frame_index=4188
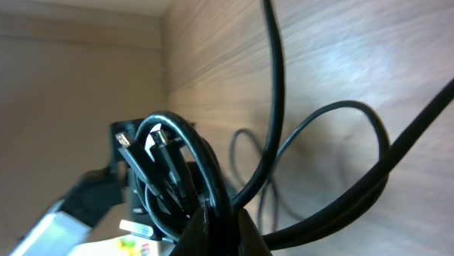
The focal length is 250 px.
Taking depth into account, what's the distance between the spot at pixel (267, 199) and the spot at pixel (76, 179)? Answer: 71.7 cm
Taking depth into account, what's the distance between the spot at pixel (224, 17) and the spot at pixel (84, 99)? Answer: 58.8 cm
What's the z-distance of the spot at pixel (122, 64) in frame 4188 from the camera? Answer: 84.8 cm
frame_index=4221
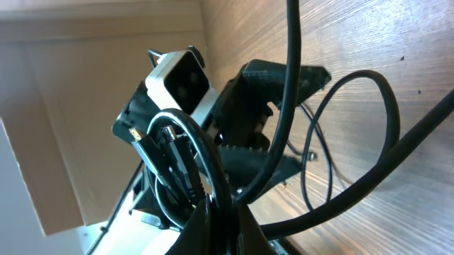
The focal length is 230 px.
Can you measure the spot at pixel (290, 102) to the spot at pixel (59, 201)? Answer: 102.1 cm
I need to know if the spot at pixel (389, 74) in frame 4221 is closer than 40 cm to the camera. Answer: yes
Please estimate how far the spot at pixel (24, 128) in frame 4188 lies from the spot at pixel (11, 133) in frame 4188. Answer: 3.4 cm
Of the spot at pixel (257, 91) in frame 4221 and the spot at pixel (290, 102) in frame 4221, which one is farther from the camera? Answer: the spot at pixel (257, 91) in frame 4221
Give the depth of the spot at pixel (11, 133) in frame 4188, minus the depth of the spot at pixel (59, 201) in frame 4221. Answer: -12.4 cm
